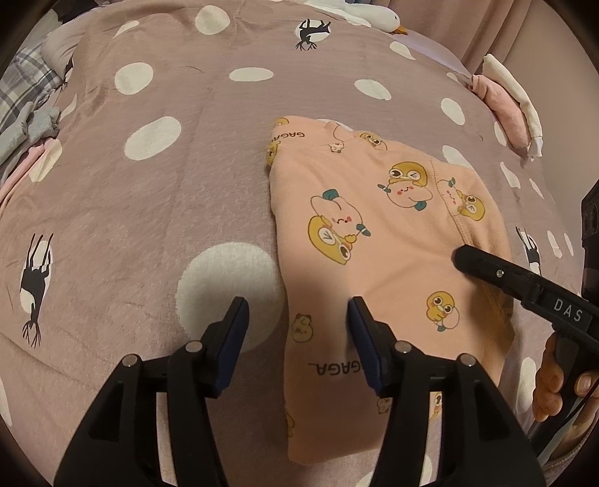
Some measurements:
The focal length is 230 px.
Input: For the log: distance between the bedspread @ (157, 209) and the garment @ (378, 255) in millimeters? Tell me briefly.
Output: It's about 162 mm.
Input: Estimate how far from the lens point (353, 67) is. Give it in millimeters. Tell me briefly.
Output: About 316 mm from the camera.
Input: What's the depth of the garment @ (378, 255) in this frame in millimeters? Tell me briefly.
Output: Looks like 140 mm.
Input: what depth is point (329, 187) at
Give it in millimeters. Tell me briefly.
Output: Approximately 151 mm.
